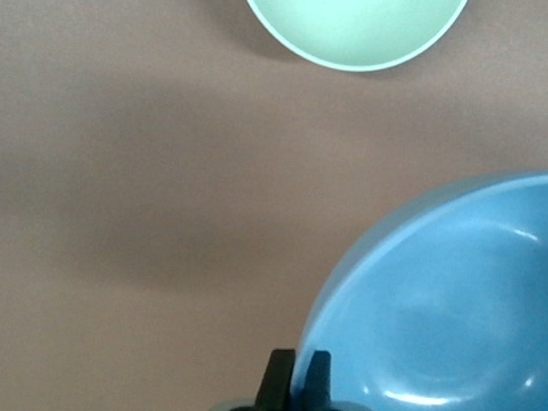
Question: Pixel (443, 283) is it farther from camera than pixel (77, 83)? Return a boolean.
Answer: false

Question: Roughly how far is pixel (194, 383) from the blue bowl at (540, 345) in the actual scene, in mm?
Answer: 282

Question: Answer this for the image: pixel (194, 383) closer to the camera than the blue bowl at (540, 345)? Return a boolean.
Answer: false

